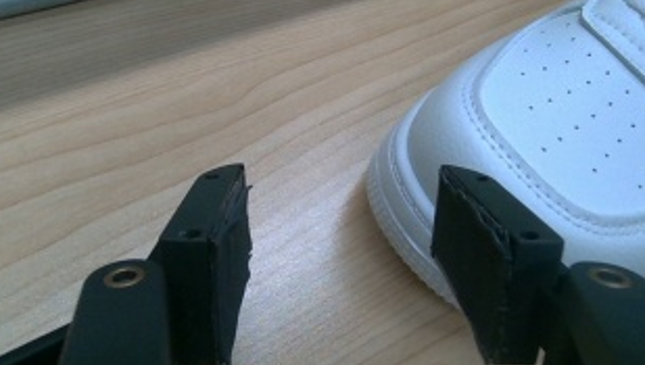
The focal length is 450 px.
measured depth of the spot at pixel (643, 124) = 14.7 centimeters.
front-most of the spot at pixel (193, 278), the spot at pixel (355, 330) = The spot at pixel (193, 278).
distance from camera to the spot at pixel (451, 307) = 15.2 centimeters.
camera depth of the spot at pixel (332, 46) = 21.2 centimeters.
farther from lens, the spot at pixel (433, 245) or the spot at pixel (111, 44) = The spot at pixel (111, 44).
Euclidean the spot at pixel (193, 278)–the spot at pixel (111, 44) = 14.1 centimeters.
